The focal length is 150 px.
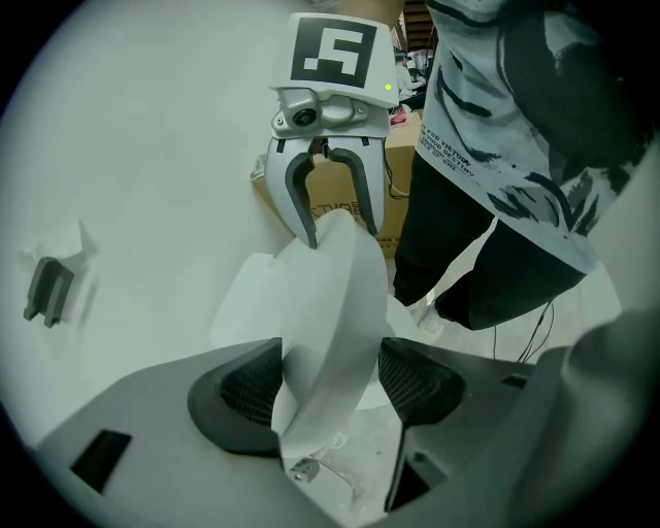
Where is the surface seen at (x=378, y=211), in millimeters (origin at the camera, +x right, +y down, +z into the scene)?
(48, -52, 146)

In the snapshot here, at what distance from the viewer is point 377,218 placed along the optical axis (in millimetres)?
150

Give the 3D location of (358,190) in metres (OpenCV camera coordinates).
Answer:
(0.028, -0.075, 0.146)

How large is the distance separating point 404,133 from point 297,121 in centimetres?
62.7

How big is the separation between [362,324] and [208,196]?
74.1cm

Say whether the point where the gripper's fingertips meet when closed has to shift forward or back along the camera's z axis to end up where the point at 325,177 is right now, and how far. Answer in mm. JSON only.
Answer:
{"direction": "forward", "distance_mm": 475}

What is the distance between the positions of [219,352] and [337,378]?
6.0 cm

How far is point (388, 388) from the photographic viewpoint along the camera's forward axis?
7.4cm

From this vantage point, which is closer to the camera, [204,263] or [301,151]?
[301,151]

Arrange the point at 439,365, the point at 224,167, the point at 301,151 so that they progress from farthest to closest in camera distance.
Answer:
the point at 224,167 → the point at 301,151 → the point at 439,365

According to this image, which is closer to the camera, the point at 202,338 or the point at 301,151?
the point at 301,151

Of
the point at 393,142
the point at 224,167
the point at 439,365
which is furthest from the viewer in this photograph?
the point at 224,167

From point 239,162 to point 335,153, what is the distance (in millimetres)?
768

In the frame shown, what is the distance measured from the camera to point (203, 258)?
1.708ft

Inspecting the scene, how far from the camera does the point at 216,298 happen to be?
1.875 feet

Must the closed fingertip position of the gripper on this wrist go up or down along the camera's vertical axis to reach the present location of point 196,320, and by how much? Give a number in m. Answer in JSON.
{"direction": "down", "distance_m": 0.170}

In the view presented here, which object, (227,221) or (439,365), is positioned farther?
(227,221)

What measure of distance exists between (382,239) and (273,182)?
0.755 metres

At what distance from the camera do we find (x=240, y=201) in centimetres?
65.2

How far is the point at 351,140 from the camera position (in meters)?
0.114

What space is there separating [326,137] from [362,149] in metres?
0.033

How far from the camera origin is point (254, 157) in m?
0.675

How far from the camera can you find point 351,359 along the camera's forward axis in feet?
0.250

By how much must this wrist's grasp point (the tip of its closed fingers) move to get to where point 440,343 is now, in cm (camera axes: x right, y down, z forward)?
(53.0, 33.6, 51.0)

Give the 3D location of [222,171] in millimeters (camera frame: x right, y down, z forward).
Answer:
(-476, -409, 543)

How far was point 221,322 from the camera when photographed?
1.680ft

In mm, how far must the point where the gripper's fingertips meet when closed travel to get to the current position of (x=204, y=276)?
662
